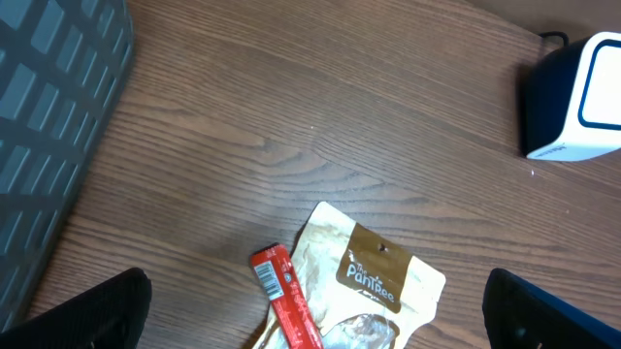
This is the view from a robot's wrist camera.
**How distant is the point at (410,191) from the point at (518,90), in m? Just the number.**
0.197

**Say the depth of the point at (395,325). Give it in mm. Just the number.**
285

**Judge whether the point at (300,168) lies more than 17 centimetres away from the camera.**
yes

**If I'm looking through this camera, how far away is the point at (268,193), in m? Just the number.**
0.305

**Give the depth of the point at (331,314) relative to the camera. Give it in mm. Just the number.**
280

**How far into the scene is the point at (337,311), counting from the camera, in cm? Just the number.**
28.0

